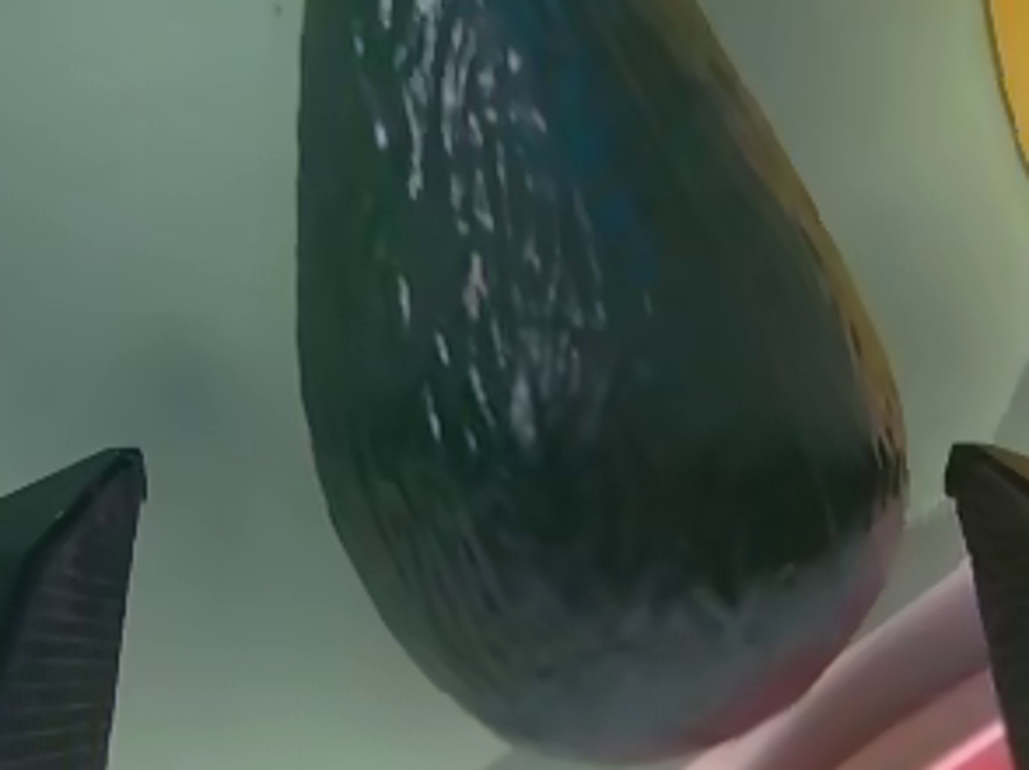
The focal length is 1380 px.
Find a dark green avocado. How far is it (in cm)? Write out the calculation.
Position in the image: (607, 428)
Opposite edges: (303, 394), (782, 154)
Size in the image = sqrt((782 - 303)^2 + (394 - 154)^2) = 536 px
True size: about 4.8 cm
Distance from the camera = focal length * true size / size in the image = 1380 * 4.8 / 536 = 12.4 cm
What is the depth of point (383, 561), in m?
0.130
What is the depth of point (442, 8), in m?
0.111
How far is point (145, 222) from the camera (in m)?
0.148
